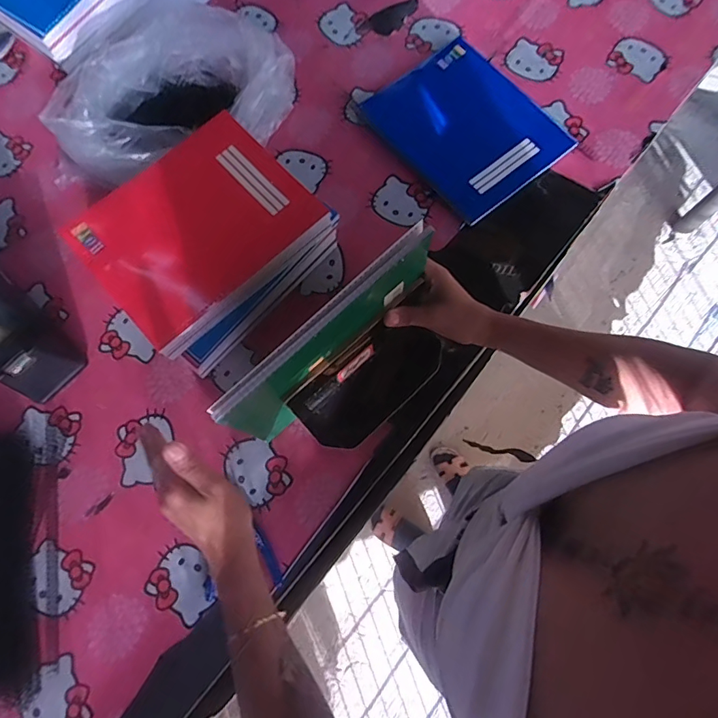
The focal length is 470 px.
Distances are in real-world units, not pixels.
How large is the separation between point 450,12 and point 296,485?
78.0 cm

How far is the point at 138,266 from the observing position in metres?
0.528

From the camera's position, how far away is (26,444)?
22.81 inches

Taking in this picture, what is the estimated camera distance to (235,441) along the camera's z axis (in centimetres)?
57.6

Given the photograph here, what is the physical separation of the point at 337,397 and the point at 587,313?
131.8 centimetres

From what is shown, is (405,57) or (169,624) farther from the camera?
(405,57)

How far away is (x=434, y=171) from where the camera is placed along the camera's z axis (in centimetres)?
65.9

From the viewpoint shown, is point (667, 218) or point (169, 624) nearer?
point (169, 624)

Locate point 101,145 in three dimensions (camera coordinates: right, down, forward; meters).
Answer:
(-0.332, -0.276, 0.604)

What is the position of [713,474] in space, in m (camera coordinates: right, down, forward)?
(0.184, 0.060, 0.243)

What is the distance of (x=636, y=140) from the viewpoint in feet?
2.288

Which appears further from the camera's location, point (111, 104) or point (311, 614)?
point (311, 614)

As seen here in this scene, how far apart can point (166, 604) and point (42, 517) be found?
0.606 feet

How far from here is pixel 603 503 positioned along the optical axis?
0.278 meters

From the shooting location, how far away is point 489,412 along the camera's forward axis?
4.934 ft

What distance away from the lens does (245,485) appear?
1.852ft

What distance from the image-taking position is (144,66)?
2.153ft

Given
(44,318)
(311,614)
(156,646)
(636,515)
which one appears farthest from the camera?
(311,614)

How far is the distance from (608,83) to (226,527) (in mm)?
829

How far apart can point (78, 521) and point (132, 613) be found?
126 mm

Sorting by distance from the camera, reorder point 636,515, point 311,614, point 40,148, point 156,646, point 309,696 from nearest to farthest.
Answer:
point 636,515 → point 309,696 → point 156,646 → point 40,148 → point 311,614

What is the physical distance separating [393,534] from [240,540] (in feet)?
3.331

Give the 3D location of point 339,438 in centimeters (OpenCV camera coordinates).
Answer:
(-2.4, 9.6, 57.0)
